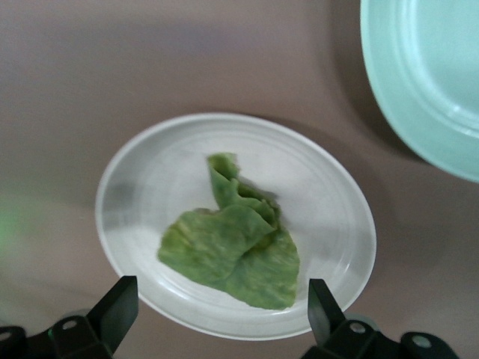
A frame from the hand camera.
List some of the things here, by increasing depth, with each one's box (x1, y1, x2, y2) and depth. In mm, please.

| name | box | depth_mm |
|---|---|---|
| turquoise plate | [361, 0, 479, 182] | 136 |
| green lettuce leaf | [158, 153, 299, 310] | 203 |
| white oval plate | [96, 113, 376, 340] | 208 |

